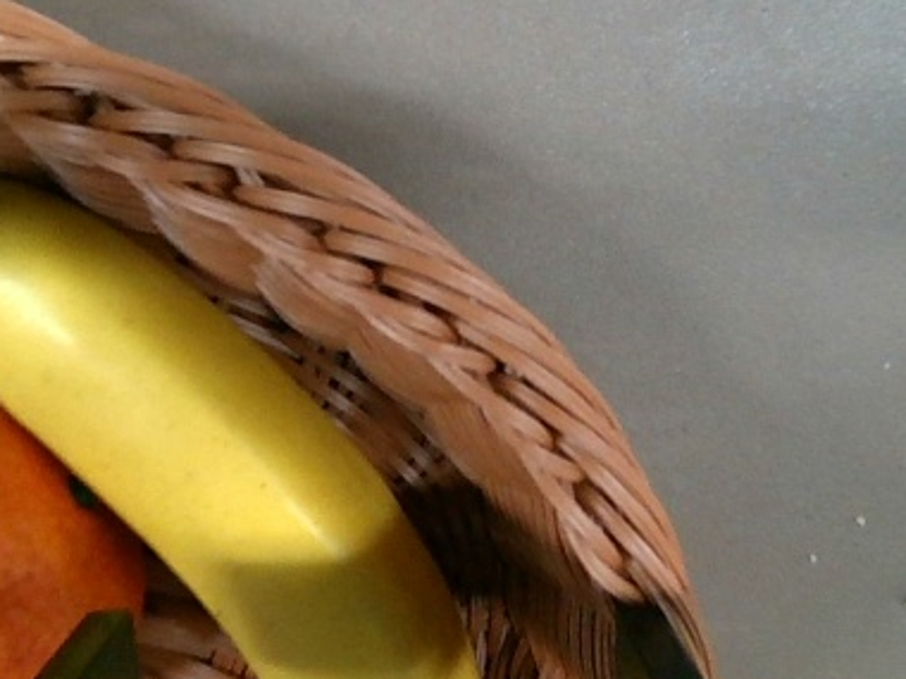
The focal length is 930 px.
1. Suppose a hand presses on the camera-view left side of the banana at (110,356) and shoves it sideways; will the banana go toward the gripper or away from the gripper?
toward the gripper
2. Reading the photo left to right like a line of English text, do you come to the banana after or before the photo's centre?
before
